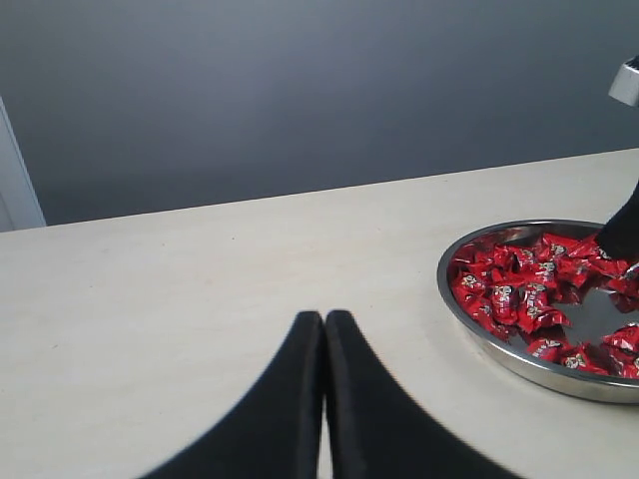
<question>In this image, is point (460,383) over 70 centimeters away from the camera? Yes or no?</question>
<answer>no</answer>
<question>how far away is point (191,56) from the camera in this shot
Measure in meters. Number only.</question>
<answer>0.827</answer>
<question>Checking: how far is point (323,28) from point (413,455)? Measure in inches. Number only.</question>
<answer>33.9</answer>
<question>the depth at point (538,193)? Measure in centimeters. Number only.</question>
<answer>68.3</answer>
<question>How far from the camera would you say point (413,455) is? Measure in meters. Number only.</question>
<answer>0.062</answer>
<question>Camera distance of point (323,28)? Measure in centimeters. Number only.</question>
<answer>84.6</answer>
